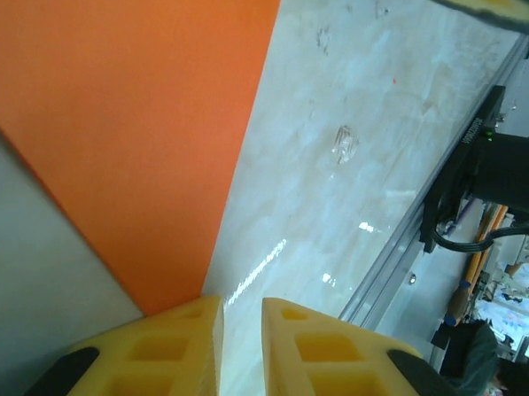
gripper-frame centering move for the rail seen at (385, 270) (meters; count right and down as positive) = (0.098, 0.084)
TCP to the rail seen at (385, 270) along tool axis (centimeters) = 12.0
